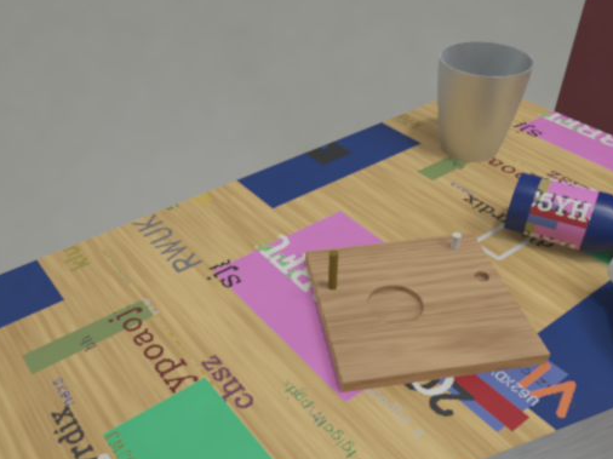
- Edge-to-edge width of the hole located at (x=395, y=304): 0.037m
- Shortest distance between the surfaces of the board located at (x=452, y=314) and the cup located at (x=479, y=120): 0.114m
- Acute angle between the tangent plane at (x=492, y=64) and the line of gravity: 6°
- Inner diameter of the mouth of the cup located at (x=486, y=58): 0.075m
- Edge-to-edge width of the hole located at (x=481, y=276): 0.010m
